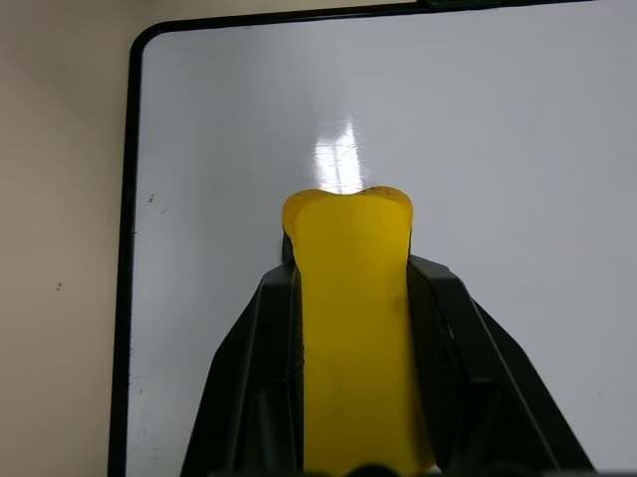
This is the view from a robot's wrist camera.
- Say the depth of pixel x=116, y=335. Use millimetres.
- 116 mm
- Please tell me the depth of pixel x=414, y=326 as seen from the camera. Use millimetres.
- 86 mm
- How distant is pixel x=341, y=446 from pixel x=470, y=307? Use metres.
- 0.037 m
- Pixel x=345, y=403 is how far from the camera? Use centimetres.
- 7.9 cm
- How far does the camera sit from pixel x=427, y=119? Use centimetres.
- 13.5 cm
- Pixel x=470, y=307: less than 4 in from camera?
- yep
